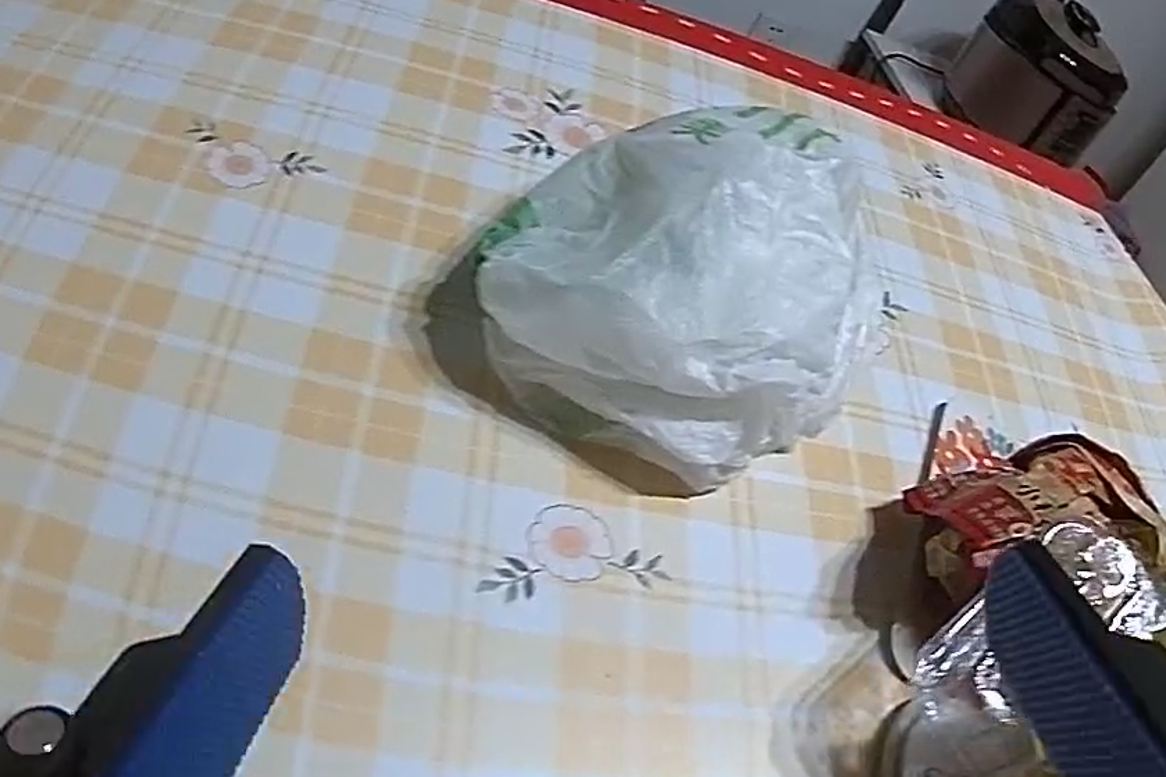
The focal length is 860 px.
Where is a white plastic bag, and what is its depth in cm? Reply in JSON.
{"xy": [681, 282], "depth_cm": 29.9}
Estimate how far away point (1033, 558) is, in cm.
10.2
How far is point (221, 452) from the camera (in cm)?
26.8
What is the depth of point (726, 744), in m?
0.270
